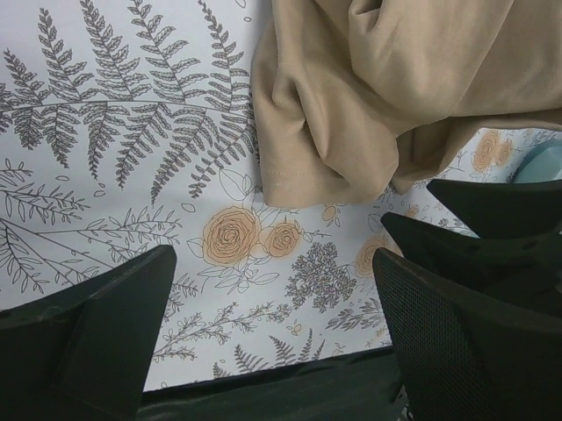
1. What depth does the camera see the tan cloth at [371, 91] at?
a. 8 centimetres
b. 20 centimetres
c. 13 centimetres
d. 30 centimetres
b. 20 centimetres
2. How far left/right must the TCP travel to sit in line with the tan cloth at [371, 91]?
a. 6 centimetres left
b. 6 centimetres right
b. 6 centimetres right
